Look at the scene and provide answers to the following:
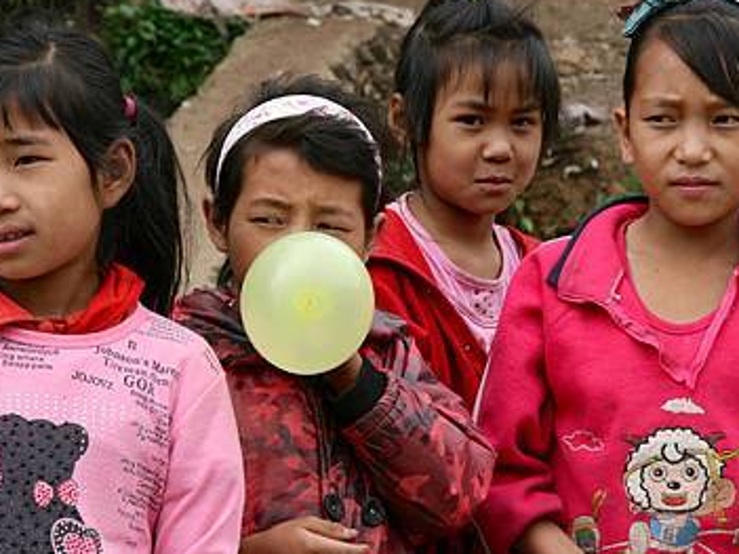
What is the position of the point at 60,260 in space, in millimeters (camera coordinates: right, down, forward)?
(-470, -26, 2879)

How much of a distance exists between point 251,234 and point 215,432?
0.38 m

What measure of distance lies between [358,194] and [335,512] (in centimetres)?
52

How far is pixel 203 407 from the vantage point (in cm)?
284

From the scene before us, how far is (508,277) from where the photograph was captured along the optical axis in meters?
3.71

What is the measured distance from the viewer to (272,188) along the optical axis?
3.06m

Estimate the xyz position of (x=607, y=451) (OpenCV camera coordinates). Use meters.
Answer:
(0.39, 0.29, 3.12)

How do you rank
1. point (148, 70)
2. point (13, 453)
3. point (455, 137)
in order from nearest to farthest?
point (13, 453) < point (455, 137) < point (148, 70)

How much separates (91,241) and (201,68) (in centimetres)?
593

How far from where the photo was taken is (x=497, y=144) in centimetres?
366

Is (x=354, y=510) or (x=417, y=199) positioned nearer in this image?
(x=354, y=510)

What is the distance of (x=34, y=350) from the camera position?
281 cm

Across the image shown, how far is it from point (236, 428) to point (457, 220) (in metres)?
0.95

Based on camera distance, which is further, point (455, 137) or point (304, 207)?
point (455, 137)

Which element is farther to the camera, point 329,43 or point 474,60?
point 329,43

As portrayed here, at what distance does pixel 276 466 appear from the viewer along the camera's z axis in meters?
2.98

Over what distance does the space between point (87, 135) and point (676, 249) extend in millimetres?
1035

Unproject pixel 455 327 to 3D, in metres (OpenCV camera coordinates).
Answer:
(0.16, 0.09, 3.54)

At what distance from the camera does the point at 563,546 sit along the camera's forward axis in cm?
312

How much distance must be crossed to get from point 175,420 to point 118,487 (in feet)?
0.46

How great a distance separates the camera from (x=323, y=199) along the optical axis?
306 centimetres

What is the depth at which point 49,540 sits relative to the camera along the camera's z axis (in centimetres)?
269

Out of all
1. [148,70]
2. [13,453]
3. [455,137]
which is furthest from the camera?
[148,70]
